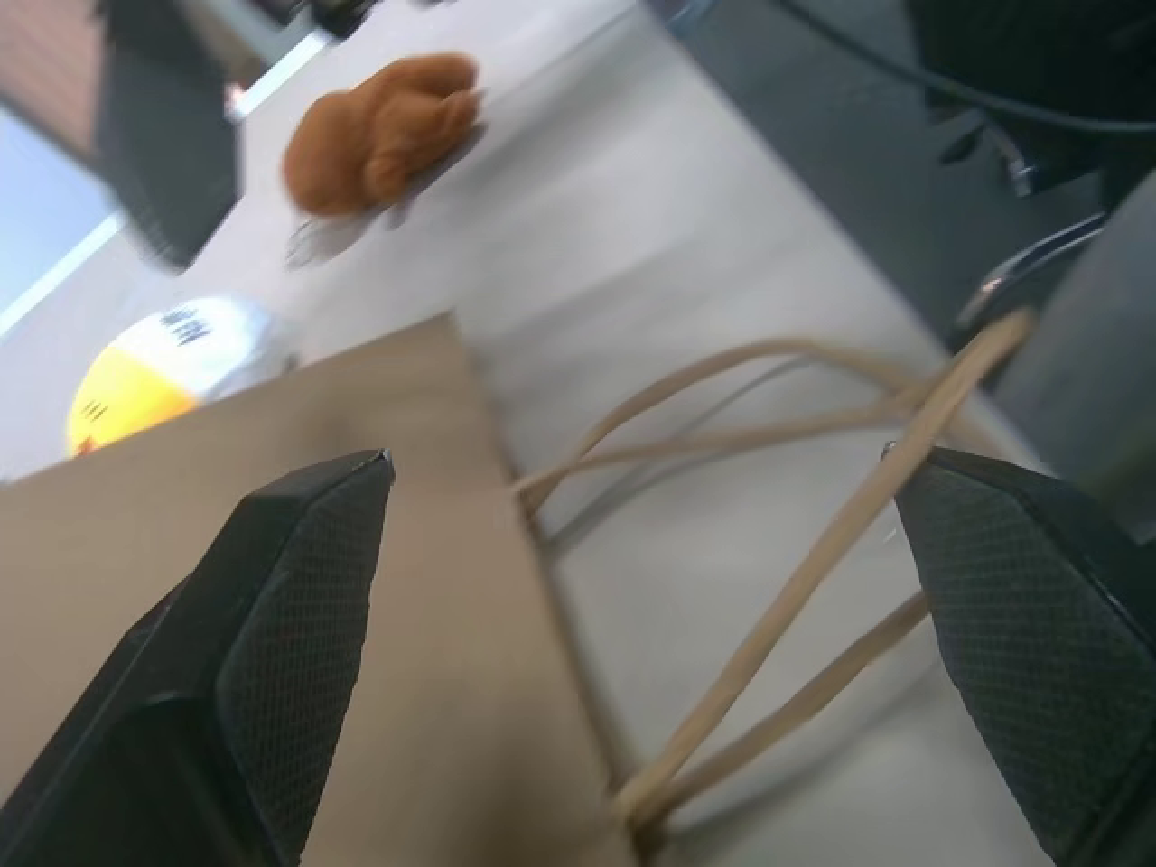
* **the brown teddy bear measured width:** 0.050 m.
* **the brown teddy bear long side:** 0.105 m.
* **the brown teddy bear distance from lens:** 0.339 m.
